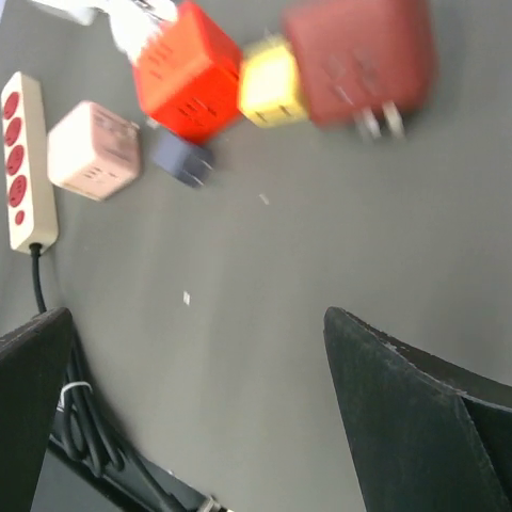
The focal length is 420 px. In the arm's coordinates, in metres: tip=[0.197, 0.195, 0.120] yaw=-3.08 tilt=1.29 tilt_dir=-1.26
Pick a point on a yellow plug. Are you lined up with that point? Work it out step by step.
Yellow plug: pixel (271, 100)
Where the gripper would land if lowered straight down: (328, 345)
Error right in the image ≈ -0.009 m
Error up in the image ≈ 0.148 m
Image right, in the arm's axes = (cos(yaw), sin(yaw)) = (cos(-3.08), sin(-3.08)) = (-0.998, -0.062)
Image up, in the arm's axes = (-sin(yaw), cos(yaw)) = (0.062, -0.998)
Move = error right * image right + error up * image up = -0.009 * (-0.998, -0.062) + 0.148 * (0.062, -0.998) = (0.018, -0.147) m
Goal = tip + move = (0.197, 0.195) + (0.018, -0.147) = (0.215, 0.048) m
Distance to move = sqrt(0.018^2 + (-0.147)^2) = 0.148 m
Lined up (within 0.02 m)? 0.148 >= 0.02, so no
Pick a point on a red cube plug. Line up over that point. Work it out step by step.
Red cube plug: pixel (186, 74)
Where the gripper would land if lowered straight down: (328, 345)
Error right in the image ≈ -0.049 m
Error up in the image ≈ 0.167 m
Image right, in the arm's axes = (cos(yaw), sin(yaw)) = (cos(-3.08), sin(-3.08)) = (-0.998, -0.062)
Image up, in the arm's axes = (-sin(yaw), cos(yaw)) = (0.062, -0.998)
Move = error right * image right + error up * image up = -0.049 * (-0.998, -0.062) + 0.167 * (0.062, -0.998) = (0.059, -0.164) m
Goal = tip + move = (0.197, 0.195) + (0.059, -0.164) = (0.256, 0.031) m
Distance to move = sqrt(0.059^2 + (-0.164)^2) = 0.174 m
Lined up to begin with (within 0.02 m)? 0.174 >= 0.02, so no
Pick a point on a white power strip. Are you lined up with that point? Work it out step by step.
White power strip: pixel (32, 213)
Where the gripper would land if lowered straight down: (328, 345)
Error right in the image ≈ -0.284 m
Error up in the image ≈ 0.150 m
Image right, in the arm's axes = (cos(yaw), sin(yaw)) = (cos(-3.08), sin(-3.08)) = (-0.998, -0.062)
Image up, in the arm's axes = (-sin(yaw), cos(yaw)) = (0.062, -0.998)
Move = error right * image right + error up * image up = -0.284 * (-0.998, -0.062) + 0.150 * (0.062, -0.998) = (0.293, -0.132) m
Goal = tip + move = (0.197, 0.195) + (0.293, -0.132) = (0.490, 0.063) m
Distance to move = sqrt(0.293^2 + (-0.132)^2) = 0.321 m
Lined up (within 0.02 m)? 0.321 >= 0.02, so no
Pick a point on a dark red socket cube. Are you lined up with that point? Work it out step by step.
Dark red socket cube: pixel (364, 52)
Where the gripper would land if lowered straight down: (328, 345)
Error right in the image ≈ 0.058 m
Error up in the image ≈ 0.121 m
Image right, in the arm's axes = (cos(yaw), sin(yaw)) = (cos(-3.08), sin(-3.08)) = (-0.998, -0.062)
Image up, in the arm's axes = (-sin(yaw), cos(yaw)) = (0.062, -0.998)
Move = error right * image right + error up * image up = 0.058 * (-0.998, -0.062) + 0.121 * (0.062, -0.998) = (-0.050, -0.124) m
Goal = tip + move = (0.197, 0.195) + (-0.050, -0.124) = (0.147, 0.071) m
Distance to move = sqrt((-0.050)^2 + (-0.124)^2) = 0.134 m
Lined up (within 0.02 m)? 0.134 >= 0.02, so no
